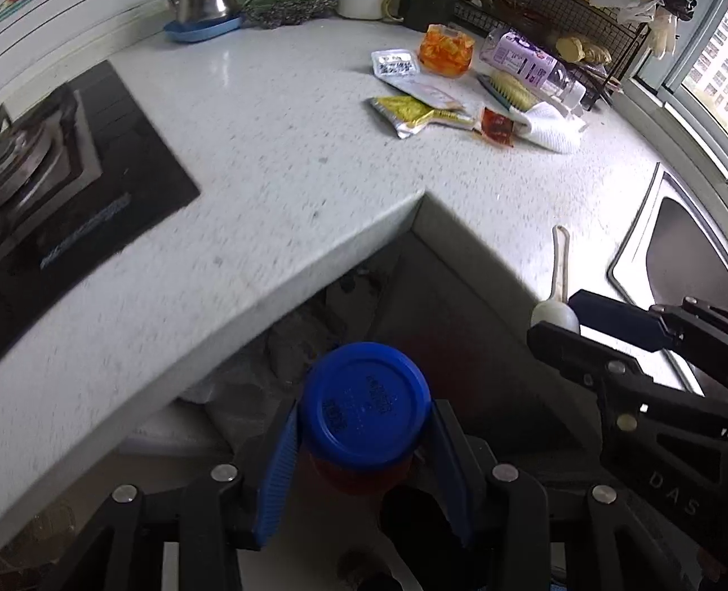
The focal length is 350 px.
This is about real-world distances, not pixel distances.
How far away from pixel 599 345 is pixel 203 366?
0.22 metres

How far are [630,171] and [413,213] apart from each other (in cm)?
35.6

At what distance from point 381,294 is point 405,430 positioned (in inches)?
12.70

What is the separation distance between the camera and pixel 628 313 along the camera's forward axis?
12.5 cm

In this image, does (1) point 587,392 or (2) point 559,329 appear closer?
(2) point 559,329

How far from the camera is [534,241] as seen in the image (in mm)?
247

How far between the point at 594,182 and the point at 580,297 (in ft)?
0.83

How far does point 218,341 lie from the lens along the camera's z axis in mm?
196

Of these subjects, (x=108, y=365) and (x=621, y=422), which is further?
(x=108, y=365)

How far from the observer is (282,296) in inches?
8.51

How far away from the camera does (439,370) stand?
453 mm

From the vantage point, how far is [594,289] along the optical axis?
9.33 inches

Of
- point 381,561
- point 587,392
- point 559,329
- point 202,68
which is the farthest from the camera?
point 381,561

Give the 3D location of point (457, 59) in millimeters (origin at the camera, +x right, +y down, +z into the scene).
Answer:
(109, -280, 326)

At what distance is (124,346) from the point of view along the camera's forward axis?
6.68 inches

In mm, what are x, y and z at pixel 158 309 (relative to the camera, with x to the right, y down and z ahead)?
(-125, 7, 183)

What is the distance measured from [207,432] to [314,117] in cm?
60.6

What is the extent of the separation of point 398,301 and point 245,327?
0.773 feet

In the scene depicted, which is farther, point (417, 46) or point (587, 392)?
point (417, 46)

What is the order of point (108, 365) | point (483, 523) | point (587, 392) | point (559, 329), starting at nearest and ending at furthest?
1. point (483, 523)
2. point (559, 329)
3. point (108, 365)
4. point (587, 392)

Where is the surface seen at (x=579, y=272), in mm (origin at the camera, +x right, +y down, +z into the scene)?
(175, -21, 241)

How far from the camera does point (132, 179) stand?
21.7 cm

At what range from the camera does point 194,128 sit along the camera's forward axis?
25.7 centimetres
